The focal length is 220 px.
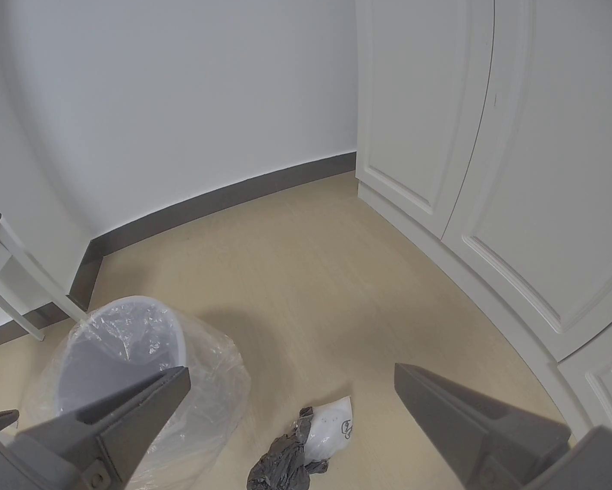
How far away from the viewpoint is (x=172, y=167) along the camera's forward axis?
2.235 feet

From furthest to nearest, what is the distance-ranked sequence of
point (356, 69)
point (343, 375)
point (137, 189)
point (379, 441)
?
point (356, 69) > point (137, 189) > point (343, 375) > point (379, 441)

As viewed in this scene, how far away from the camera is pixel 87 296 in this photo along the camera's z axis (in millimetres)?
543

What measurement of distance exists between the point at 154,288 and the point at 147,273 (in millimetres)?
93

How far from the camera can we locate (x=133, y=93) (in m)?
0.483

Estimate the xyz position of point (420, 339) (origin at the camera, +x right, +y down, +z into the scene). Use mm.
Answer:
(256, 204, 442)

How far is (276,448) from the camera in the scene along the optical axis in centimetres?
24.3

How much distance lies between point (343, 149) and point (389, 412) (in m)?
0.947

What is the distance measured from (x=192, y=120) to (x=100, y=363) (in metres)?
0.711

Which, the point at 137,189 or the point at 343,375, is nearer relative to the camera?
the point at 343,375

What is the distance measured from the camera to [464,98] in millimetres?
340

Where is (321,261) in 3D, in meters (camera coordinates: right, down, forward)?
(0.044, 0.046, 0.633)

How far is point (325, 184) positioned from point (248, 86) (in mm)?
494

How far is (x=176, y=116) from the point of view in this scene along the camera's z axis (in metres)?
0.593

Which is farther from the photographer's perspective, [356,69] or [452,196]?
[356,69]

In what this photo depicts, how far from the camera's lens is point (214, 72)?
0.564 meters

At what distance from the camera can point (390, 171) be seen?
0.634 metres

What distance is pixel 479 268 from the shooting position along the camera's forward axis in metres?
0.441

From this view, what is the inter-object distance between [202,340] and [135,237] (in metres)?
0.761

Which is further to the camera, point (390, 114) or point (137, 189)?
point (137, 189)

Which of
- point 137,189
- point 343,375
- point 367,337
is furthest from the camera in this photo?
point 137,189

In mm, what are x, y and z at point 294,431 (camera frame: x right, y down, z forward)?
(-14, 300, 293)

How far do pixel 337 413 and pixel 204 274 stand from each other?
1.681 feet
